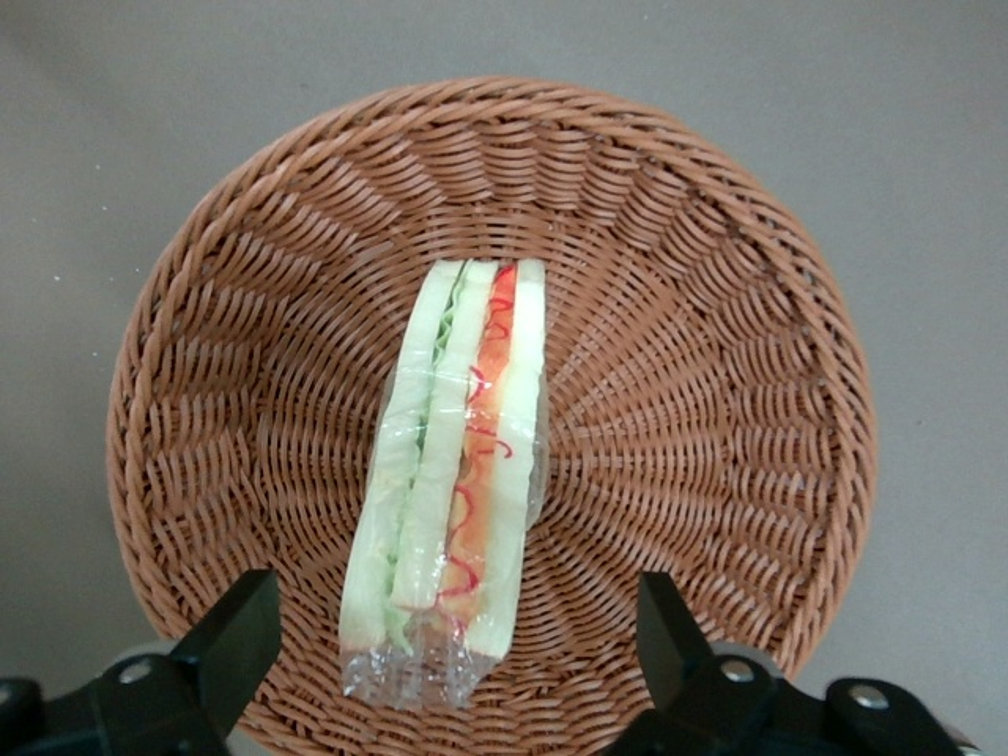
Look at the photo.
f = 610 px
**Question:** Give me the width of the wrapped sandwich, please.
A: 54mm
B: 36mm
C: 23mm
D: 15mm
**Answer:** A

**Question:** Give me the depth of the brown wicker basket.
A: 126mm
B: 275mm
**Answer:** B

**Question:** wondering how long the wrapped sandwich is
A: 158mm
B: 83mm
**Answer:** A

